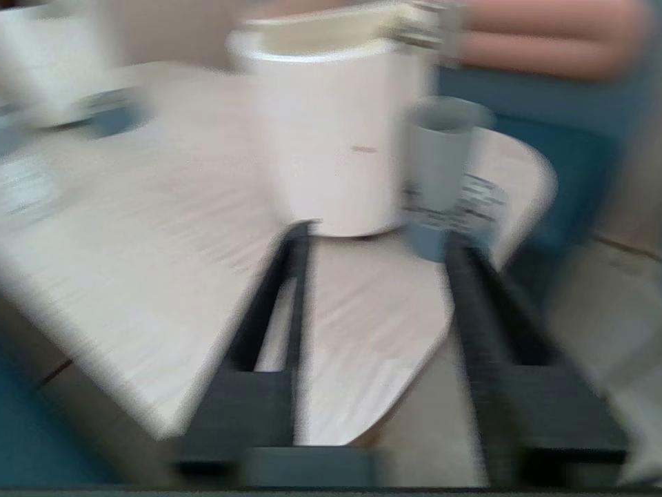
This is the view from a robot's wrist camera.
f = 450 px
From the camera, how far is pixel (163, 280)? 59.5 cm.
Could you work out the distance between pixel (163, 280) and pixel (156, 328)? 8.4 cm.
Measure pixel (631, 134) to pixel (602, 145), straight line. 7.5 cm.
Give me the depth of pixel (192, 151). 86.9 cm.
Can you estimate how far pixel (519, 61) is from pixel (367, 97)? 98.6 cm.
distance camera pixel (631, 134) 121.9 cm.
